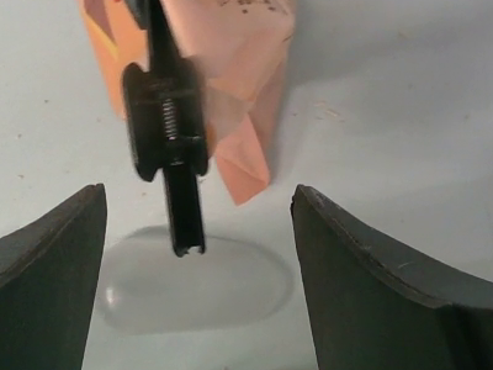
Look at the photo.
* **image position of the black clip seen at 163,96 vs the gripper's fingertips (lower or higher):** higher
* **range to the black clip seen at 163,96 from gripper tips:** 34 millimeters
